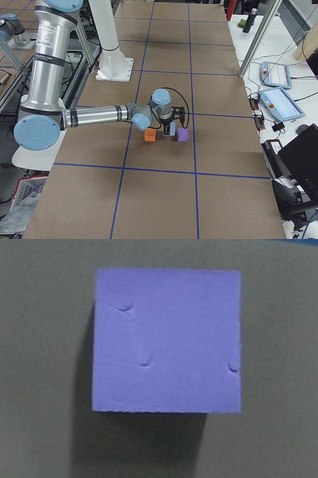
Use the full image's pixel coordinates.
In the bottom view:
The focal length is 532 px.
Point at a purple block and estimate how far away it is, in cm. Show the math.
Location: (166, 340)
Edges: (92, 340), (241, 340)
Size in the image = 241 - 92 = 149 px
True size: about 5.7 cm
Depth = focal length * true size / size in the image = 532 * 5.7 / 149 = 20.4 cm
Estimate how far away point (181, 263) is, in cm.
27.2
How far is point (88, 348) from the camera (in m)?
0.269
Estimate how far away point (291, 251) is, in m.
0.270
